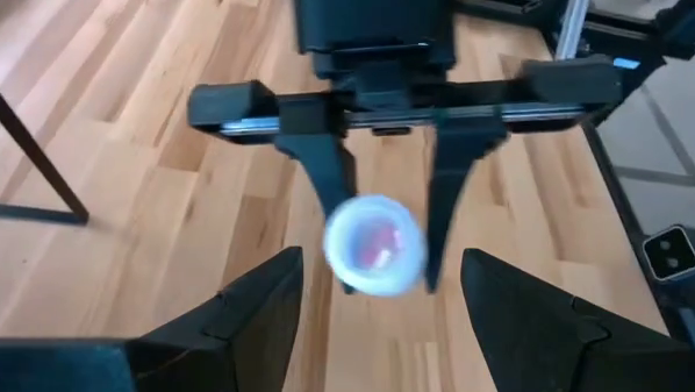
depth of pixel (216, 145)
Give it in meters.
about 0.376 meters

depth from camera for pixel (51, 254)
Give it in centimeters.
about 29.2 centimeters

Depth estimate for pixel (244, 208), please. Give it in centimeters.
about 34.2 centimeters

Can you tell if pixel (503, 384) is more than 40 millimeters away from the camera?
yes

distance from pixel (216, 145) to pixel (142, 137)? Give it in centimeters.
about 7.0 centimeters

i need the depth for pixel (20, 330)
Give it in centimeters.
about 25.9 centimeters

